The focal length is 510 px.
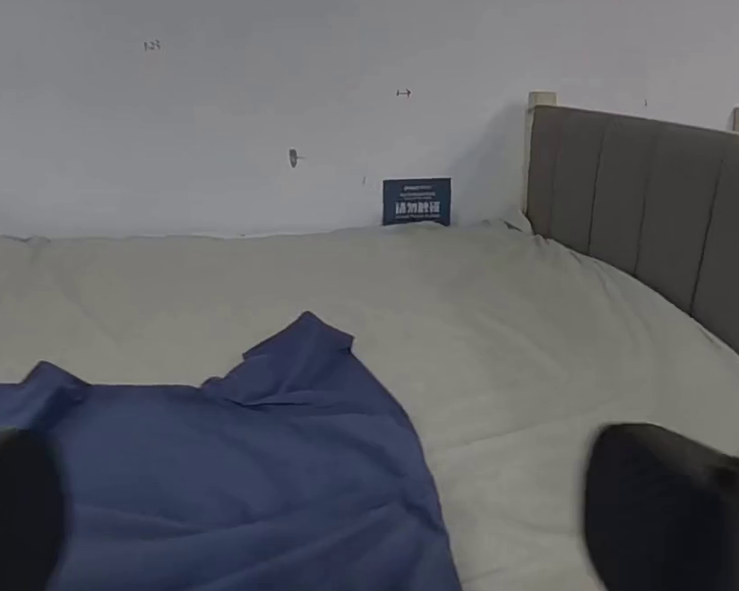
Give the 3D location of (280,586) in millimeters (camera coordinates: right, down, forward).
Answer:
(-62, 228, 355)

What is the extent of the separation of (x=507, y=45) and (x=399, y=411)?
1.012 metres

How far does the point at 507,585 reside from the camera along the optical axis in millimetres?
362

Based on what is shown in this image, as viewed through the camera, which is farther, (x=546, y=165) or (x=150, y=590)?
(x=546, y=165)

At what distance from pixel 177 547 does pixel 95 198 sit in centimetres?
102.2

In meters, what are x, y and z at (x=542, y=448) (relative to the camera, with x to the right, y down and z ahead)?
(0.177, 0.162, 0.501)

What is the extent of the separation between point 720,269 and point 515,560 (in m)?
0.472

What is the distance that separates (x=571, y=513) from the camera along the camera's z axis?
1.378 ft

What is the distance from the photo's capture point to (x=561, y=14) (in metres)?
1.140

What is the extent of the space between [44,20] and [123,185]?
47.2 centimetres

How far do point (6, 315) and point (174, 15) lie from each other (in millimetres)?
770

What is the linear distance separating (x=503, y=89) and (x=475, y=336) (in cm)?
77.4

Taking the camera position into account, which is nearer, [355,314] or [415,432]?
[415,432]

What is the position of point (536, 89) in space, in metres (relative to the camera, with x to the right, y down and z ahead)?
(0.447, -0.520, 1.212)

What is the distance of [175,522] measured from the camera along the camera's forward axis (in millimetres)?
404

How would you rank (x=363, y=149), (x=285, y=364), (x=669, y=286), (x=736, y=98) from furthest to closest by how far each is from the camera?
(x=736, y=98) → (x=363, y=149) → (x=669, y=286) → (x=285, y=364)

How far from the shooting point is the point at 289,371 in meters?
0.597

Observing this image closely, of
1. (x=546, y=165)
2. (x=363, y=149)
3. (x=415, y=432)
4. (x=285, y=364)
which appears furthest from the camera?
(x=363, y=149)

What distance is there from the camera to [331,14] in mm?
1058

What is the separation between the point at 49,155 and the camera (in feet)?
3.509

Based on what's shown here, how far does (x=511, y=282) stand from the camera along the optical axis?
0.885 m

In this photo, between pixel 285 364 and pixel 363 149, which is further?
pixel 363 149

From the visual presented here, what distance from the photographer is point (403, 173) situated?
1.240 metres
